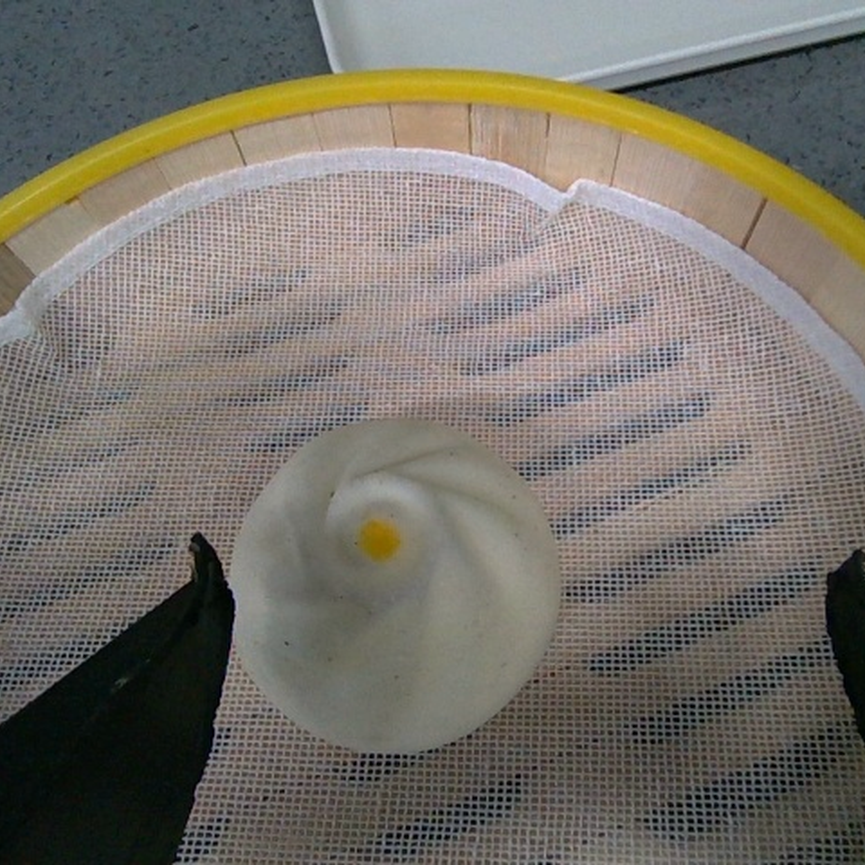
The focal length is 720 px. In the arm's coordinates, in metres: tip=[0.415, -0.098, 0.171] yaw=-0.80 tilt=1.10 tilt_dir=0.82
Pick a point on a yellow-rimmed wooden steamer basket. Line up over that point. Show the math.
Yellow-rimmed wooden steamer basket: pixel (460, 802)
Going straight down, the gripper lands at: (519, 625)
Offset right in the picture ≈ -0.010 m
Offset up in the picture ≈ -0.022 m
Picture right, in the arm's axes = (cos(yaw), sin(yaw)) = (cos(-0.80), sin(-0.80)) = (0.697, -0.717)
Picture up, in the arm's axes = (-sin(yaw), cos(yaw)) = (0.717, 0.697)
Move = offset right × picture right + offset up × picture up = -0.010 × (0.697, -0.717) + (-0.022) × (0.717, 0.697) = (-0.023, -0.008) m
Goal = tip + move = (0.415, -0.098) + (-0.023, -0.008) = (0.392, -0.106) m
Distance to move = √((-0.023)² + (-0.008)²) = 0.024 m
Lined up to begin with (within 0.02 m)? 0.024 ≥ 0.02, so no
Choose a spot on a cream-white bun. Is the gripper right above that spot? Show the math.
Cream-white bun: pixel (395, 575)
Going straight down, the gripper lands at: (519, 625)
Offset right in the picture ≈ -0.018 m
Offset up in the picture ≈ 0.003 m
Picture right, in the arm's axes = (cos(yaw), sin(yaw)) = (cos(-0.80), sin(-0.80)) = (0.697, -0.717)
Picture up, in the arm's axes = (-sin(yaw), cos(yaw)) = (0.717, 0.697)
Move = offset right × picture right + offset up × picture up = -0.018 × (0.697, -0.717) + 0.003 × (0.717, 0.697) = (-0.010, 0.015) m
Goal = tip + move = (0.415, -0.098) + (-0.010, 0.015) = (0.405, -0.083) m
Distance to move = √((-0.010)² + 0.015²) = 0.018 m
Lined up (within 0.02 m)? 0.018 < 0.02, so yes
